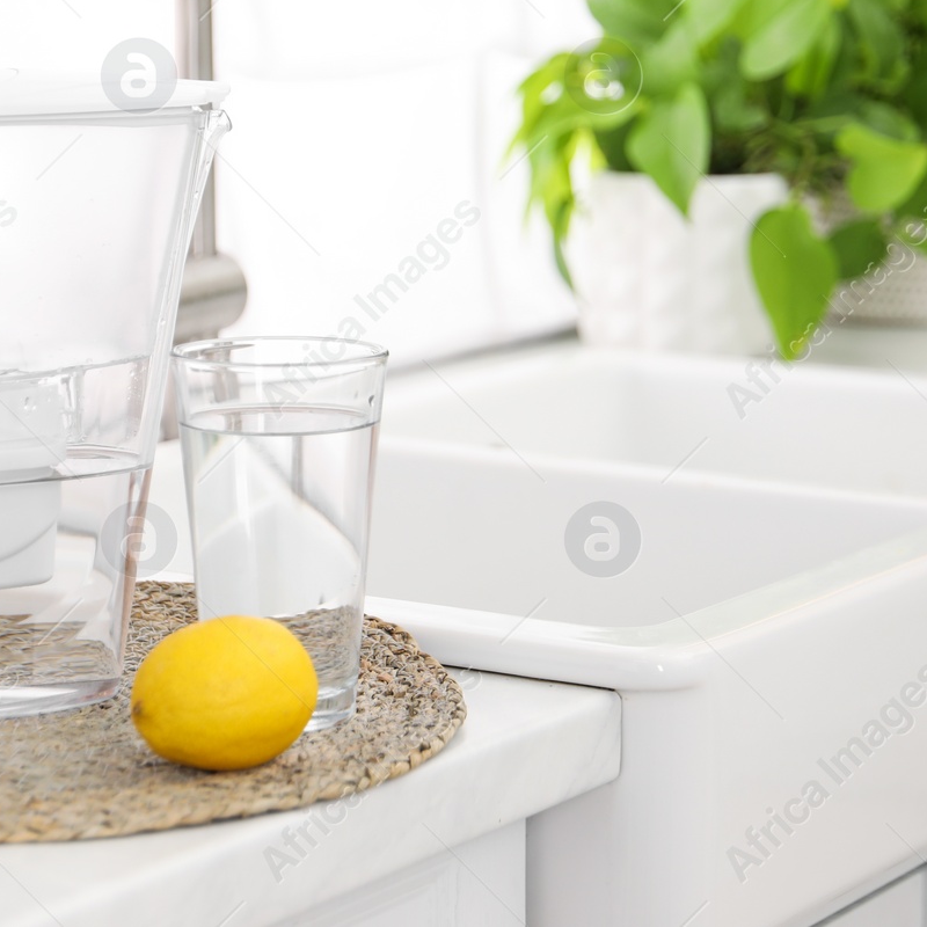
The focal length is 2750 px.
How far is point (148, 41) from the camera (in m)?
1.664
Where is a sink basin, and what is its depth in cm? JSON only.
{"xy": [780, 420], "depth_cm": 187.0}
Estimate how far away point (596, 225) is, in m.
1.982
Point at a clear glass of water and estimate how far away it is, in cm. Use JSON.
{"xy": [284, 488], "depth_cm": 106.4}
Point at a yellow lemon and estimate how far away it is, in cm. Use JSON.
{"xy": [224, 692], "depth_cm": 98.7}
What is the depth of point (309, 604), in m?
1.056
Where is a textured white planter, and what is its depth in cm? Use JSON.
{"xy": [669, 264], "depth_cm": 195.3}
